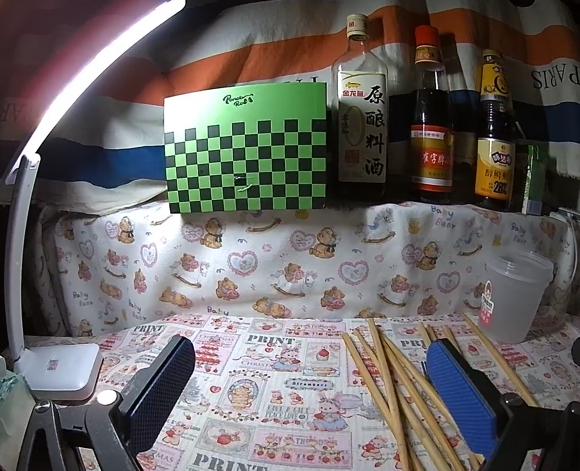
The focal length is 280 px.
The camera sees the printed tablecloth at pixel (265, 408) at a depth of 7.7 inches.
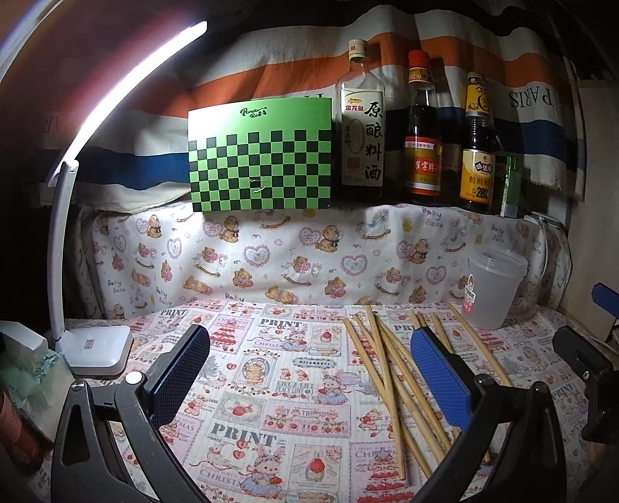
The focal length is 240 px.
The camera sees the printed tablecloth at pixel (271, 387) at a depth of 7.8 inches.
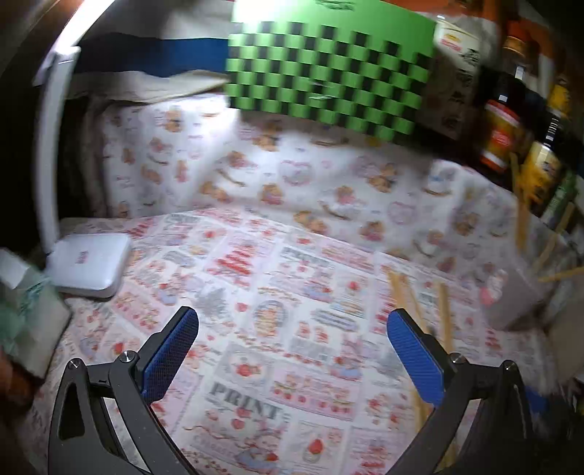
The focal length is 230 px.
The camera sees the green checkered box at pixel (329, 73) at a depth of 5.7 inches.
